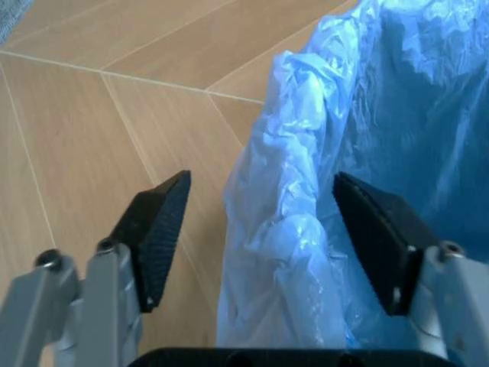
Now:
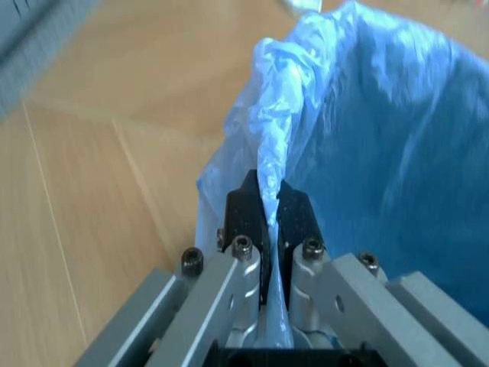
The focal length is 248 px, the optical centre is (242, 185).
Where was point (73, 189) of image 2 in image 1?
[72, 196]
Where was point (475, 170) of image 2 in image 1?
out of view
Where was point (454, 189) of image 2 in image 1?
out of view
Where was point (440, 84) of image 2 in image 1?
out of view
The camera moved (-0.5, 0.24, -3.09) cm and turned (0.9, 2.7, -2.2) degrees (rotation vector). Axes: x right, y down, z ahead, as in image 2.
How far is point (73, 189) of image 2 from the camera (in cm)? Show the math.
Match in image 1: (72, 196)
Lens distortion: small
With the camera's turn undone = (72, 196) rotated by (-0.9, -2.7, 2.2) degrees = (54, 193)
Shift in x = 54 - 73 = -19 px
Pixels from centre = 54 - 242 = -188 px
Depth = (focal length × move right - pixels from centre × move ahead) / shift = (248 × (-0.5) - (-188) × (-3.09)) / (-19) = (-124 - 580.92) / (-19) = -704.92 / (-19) = 37.1 cm
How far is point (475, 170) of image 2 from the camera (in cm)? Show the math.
Match in image 1: out of view, so can't triangulate
Depth by eye ≈ 16.8 cm
